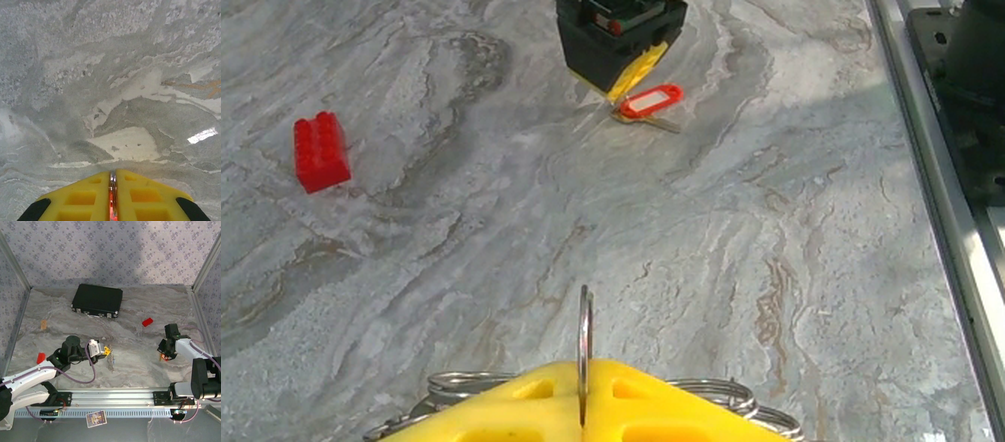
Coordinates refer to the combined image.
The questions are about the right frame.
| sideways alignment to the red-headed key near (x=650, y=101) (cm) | right: 5.1 |
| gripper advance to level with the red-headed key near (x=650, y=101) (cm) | 32.8 |
